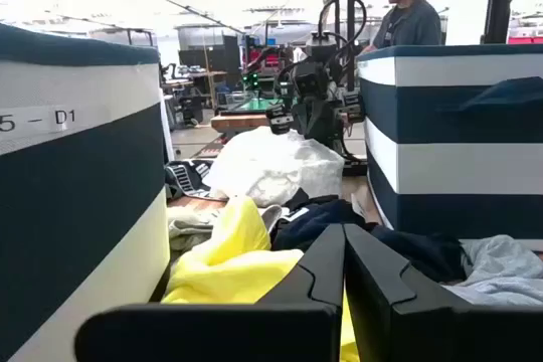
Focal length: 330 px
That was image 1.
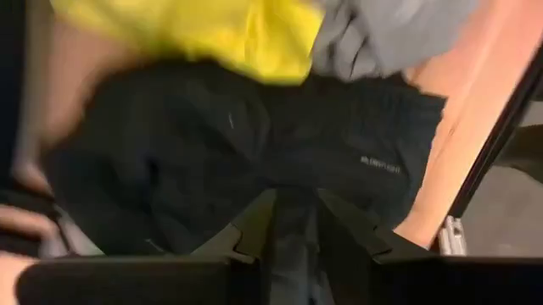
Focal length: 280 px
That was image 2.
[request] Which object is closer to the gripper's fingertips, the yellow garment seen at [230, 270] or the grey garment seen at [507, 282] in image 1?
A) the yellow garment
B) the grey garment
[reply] A
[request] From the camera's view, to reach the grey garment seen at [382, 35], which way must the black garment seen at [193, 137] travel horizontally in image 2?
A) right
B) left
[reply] A
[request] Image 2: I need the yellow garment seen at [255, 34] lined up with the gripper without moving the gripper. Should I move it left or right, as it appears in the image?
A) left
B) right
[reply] B
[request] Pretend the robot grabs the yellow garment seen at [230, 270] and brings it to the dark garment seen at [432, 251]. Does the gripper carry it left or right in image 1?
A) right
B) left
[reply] A
